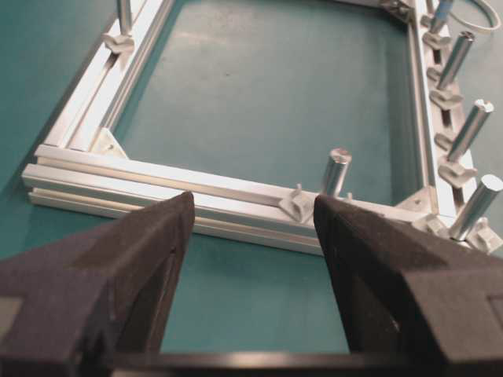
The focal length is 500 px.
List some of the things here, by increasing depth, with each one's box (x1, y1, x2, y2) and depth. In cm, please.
silver metal rod: [449, 174, 503, 241]; 28.1 cm
silver metal rod: [321, 148, 352, 197]; 28.3 cm
silver metal bracket: [466, 218, 503, 254]; 31.9 cm
silver metal bracket: [279, 184, 314, 223]; 32.2 cm
silver metal bracket: [412, 214, 450, 239]; 32.2 cm
silver metal rod: [447, 99, 494, 162]; 32.9 cm
aluminum frame: [22, 0, 476, 254]; 33.5 cm
silver metal bracket: [395, 186, 437, 213]; 34.7 cm
silver metal bracket: [438, 156, 477, 188]; 35.3 cm
silver metal bracket: [90, 128, 129, 159]; 35.6 cm
silver metal bracket: [434, 128, 457, 151]; 37.6 cm
silver metal rod: [437, 31, 475, 90]; 37.9 cm
silver metal bracket: [430, 89, 464, 111]; 40.4 cm
silver metal rod: [116, 0, 133, 36]; 40.9 cm
silver metal bracket: [102, 33, 134, 54]; 41.2 cm
silver metal bracket: [427, 64, 442, 82]; 42.6 cm
silver metal bracket: [423, 31, 451, 50]; 45.9 cm
silver metal bracket: [420, 14, 433, 28]; 48.0 cm

